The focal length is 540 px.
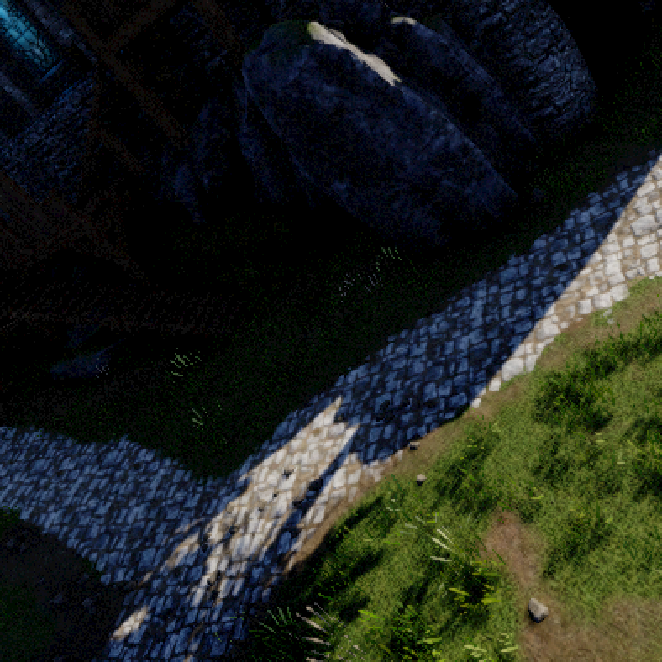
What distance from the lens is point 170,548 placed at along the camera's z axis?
11.8 metres

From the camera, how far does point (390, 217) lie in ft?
44.7

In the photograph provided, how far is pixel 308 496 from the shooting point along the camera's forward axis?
10451 millimetres

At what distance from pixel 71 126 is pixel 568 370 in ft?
58.7

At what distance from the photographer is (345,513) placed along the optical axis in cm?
960

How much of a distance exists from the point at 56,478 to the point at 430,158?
13134mm

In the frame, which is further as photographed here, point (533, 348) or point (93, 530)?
point (93, 530)

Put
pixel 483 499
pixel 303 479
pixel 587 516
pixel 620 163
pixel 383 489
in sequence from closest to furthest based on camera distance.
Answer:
pixel 587 516 < pixel 483 499 < pixel 383 489 < pixel 303 479 < pixel 620 163

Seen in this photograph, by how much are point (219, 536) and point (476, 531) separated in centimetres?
567

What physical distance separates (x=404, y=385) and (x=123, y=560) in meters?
7.40

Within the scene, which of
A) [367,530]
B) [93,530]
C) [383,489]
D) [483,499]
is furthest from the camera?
[93,530]

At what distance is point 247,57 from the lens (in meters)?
12.2

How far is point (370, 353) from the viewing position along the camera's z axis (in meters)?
12.5

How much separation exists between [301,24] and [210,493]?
33.5 feet

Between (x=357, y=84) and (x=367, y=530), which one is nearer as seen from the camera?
(x=367, y=530)

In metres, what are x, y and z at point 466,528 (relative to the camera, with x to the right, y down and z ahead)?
(2.08, 2.99, 7.97)

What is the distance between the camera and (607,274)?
385 inches

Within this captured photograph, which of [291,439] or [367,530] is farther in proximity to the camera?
[291,439]

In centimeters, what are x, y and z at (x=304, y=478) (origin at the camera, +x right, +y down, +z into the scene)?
(-47, 296, 1087)

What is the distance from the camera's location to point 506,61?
524 inches

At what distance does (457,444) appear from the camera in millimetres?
9148

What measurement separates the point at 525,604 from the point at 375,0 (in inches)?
470

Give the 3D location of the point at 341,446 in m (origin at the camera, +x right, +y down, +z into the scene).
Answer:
(0.27, 2.33, 10.87)
